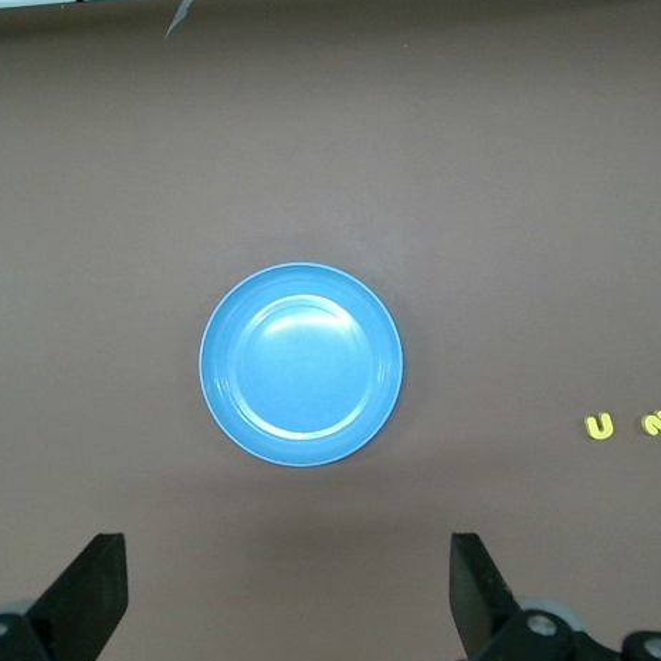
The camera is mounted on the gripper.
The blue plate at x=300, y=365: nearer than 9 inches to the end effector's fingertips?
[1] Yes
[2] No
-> 2
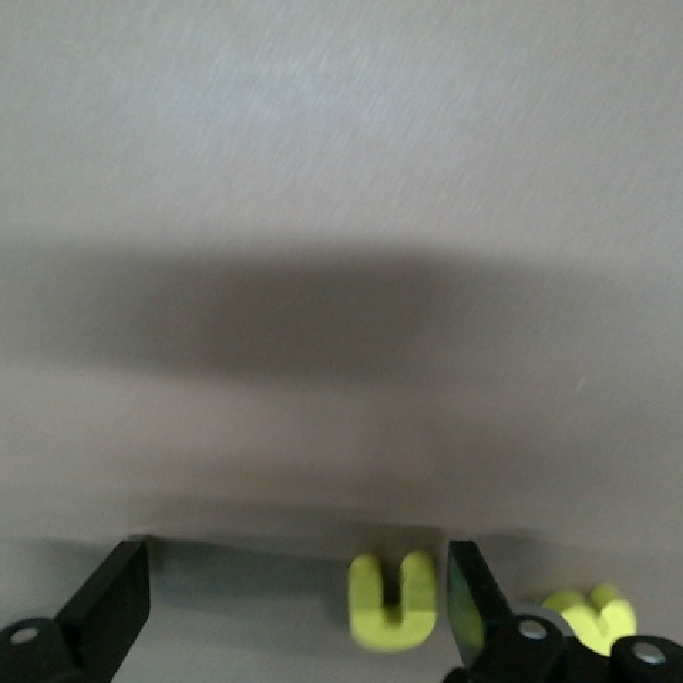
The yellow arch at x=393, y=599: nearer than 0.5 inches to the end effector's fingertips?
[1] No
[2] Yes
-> 1
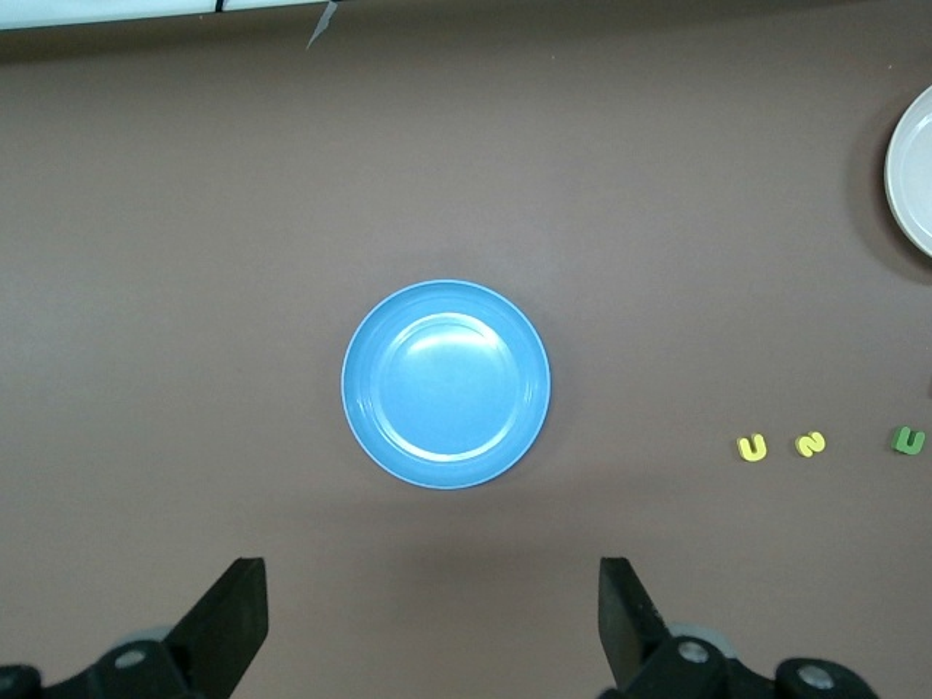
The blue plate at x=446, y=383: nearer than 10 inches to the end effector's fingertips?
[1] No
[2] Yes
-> 1
